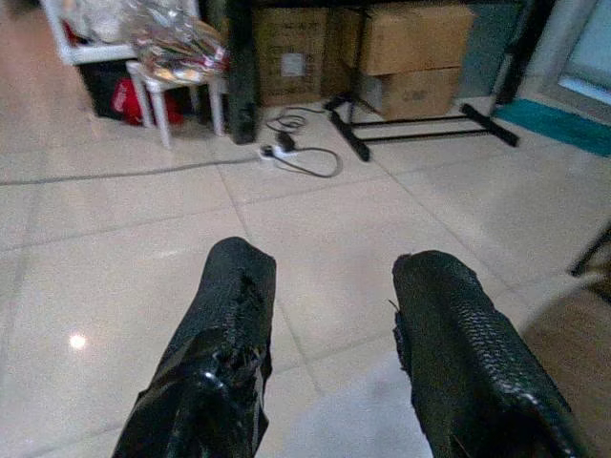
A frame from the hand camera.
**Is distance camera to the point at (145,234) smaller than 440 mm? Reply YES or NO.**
NO

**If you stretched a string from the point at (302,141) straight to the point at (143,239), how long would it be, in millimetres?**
About 669 mm.

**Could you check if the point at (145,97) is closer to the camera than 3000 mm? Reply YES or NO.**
YES

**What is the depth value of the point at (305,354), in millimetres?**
It's about 775 mm away.

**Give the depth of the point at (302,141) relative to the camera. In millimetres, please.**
Estimated at 1408 mm.

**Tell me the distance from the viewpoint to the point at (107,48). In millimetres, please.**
Around 1366 mm.

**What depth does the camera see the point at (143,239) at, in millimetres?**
Estimated at 997 mm.

